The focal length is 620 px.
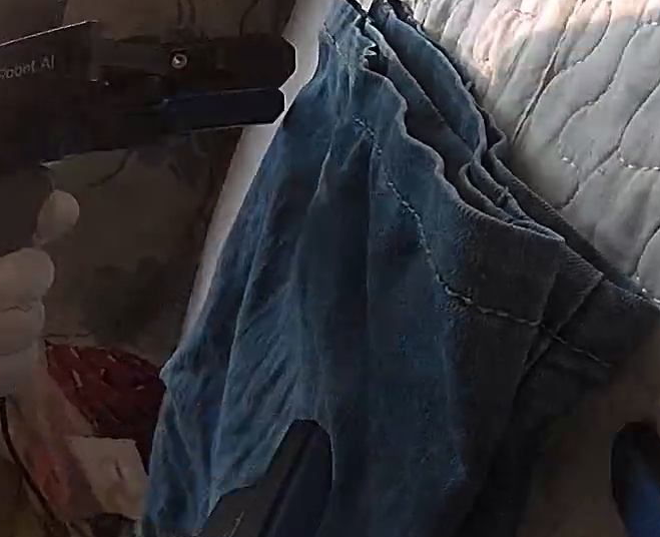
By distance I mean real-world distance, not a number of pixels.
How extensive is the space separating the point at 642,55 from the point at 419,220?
59mm

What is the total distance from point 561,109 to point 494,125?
0.025 meters

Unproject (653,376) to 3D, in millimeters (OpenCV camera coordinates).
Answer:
(58, 20, 100)

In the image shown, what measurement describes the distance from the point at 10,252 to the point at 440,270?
0.543ft

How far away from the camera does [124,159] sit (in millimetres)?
594

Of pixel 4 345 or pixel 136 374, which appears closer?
pixel 4 345

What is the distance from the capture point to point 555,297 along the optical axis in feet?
0.345

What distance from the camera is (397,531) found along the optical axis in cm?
13.2

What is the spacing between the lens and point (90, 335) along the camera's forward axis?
72.2cm

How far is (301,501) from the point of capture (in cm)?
10.7

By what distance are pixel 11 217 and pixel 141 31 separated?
38.5 centimetres

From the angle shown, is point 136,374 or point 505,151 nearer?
point 505,151

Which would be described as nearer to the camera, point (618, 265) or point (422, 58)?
point (618, 265)

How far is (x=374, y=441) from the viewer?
146 mm

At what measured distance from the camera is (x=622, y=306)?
102mm

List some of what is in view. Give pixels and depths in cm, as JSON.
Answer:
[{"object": "jeans", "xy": [389, 305], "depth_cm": 14.3}]

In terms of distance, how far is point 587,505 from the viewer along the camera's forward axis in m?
0.111

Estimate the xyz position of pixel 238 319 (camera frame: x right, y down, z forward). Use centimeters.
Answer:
(-4.0, 2.2, 26.9)
